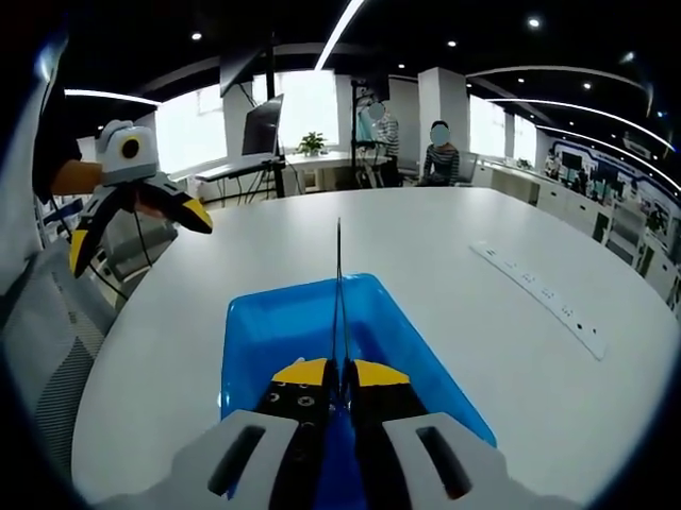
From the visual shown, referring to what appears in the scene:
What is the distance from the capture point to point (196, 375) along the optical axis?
0.485ft

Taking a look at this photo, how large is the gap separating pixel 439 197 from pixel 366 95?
144.0 centimetres

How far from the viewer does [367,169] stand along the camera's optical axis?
2112 mm

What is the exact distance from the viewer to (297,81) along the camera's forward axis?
3.141 meters

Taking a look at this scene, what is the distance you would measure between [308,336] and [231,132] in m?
4.521

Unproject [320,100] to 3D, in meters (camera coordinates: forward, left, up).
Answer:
(3.442, 0.400, 2.996)

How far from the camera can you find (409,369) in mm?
133

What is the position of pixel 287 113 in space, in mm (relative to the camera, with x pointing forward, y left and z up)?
(3406, 996, 2692)

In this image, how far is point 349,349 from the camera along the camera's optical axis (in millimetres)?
179

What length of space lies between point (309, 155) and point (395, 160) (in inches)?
45.34

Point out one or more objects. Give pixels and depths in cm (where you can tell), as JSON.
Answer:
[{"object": "flat white strip", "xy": [537, 281]}, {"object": "container", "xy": [267, 330], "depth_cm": 17.9}, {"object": "tweezers", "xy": [338, 288]}]

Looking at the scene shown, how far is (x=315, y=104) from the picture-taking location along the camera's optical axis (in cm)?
345.7

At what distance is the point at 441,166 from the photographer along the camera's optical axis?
1936mm

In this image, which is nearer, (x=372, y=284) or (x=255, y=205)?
(x=372, y=284)

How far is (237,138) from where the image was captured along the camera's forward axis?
346.1 centimetres

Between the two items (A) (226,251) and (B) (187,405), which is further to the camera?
(A) (226,251)

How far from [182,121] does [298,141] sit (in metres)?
2.470

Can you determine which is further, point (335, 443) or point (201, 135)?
point (201, 135)
